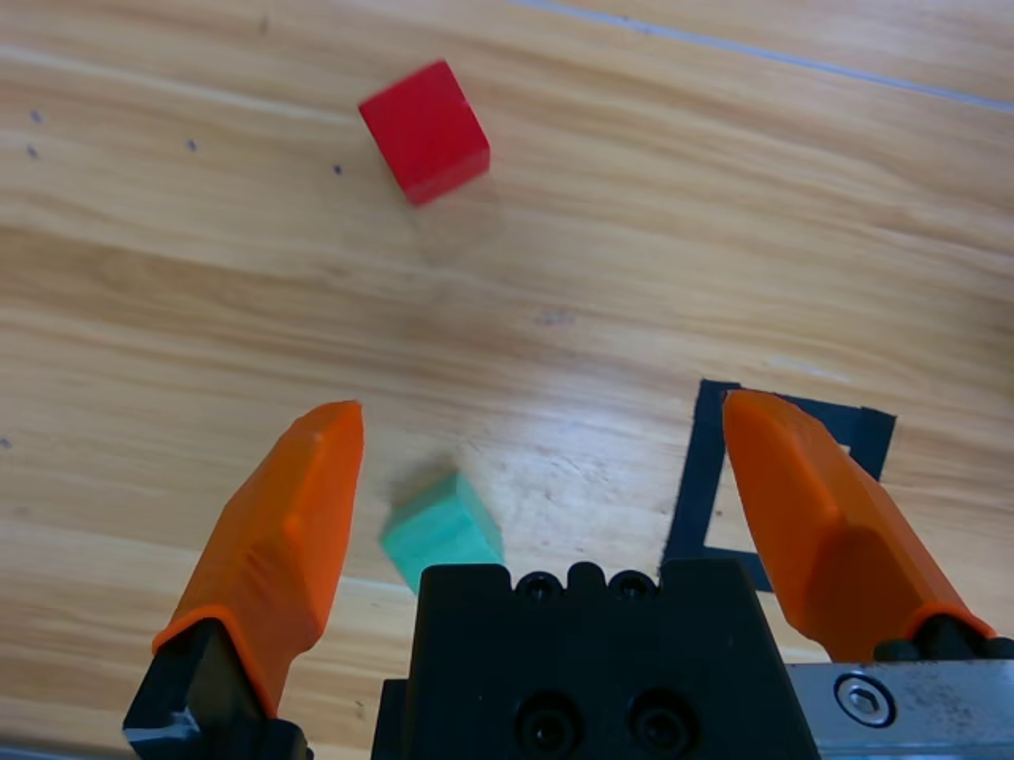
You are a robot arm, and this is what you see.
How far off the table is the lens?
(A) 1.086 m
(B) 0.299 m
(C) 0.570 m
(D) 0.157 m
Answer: (B) 0.299 m
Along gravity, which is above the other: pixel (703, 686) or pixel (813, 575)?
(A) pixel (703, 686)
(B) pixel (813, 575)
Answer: (A) pixel (703, 686)
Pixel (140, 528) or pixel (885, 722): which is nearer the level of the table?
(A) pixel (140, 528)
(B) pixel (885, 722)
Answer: (A) pixel (140, 528)
